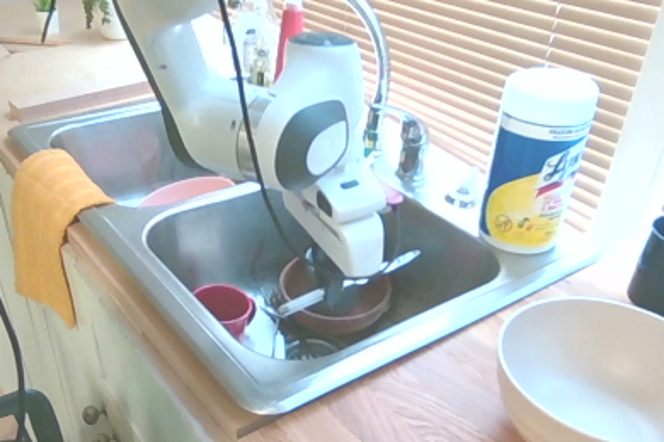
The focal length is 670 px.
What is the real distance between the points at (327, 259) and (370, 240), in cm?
10.4
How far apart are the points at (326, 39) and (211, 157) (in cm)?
16.2
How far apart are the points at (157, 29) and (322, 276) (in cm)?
40.9
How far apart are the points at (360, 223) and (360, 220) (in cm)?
0.7
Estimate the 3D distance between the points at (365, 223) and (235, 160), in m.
0.166
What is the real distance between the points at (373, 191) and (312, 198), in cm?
6.8
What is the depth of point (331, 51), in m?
0.649
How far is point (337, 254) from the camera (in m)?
0.772
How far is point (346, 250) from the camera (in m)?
0.732
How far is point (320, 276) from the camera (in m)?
0.875
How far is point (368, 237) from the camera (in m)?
0.732
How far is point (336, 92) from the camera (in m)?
0.663
